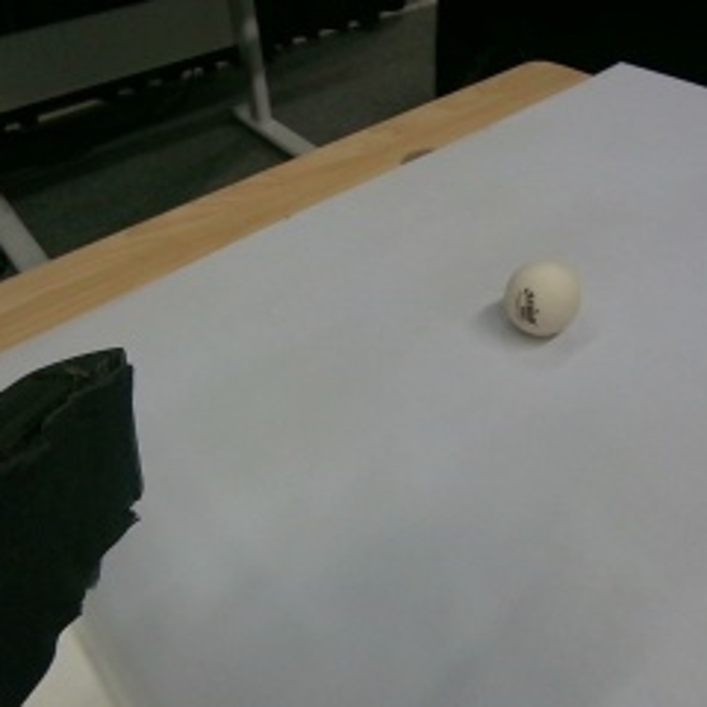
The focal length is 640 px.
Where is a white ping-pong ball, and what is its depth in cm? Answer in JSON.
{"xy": [540, 293], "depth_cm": 32.8}
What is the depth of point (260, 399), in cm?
31.9
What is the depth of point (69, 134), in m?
1.944
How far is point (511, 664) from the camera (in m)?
0.228
